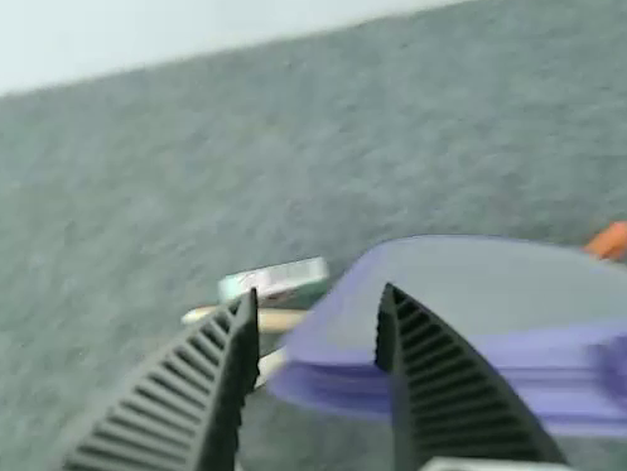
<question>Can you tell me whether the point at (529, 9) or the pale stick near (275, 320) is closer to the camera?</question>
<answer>pale stick near (275, 320)</answer>
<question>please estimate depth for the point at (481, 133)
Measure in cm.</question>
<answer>42.8</answer>
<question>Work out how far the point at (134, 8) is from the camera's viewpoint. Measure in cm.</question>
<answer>40.9</answer>
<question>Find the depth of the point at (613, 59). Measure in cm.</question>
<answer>49.2</answer>
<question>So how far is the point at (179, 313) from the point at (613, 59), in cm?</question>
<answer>42.3</answer>
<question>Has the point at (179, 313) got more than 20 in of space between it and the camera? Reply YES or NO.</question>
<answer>NO</answer>
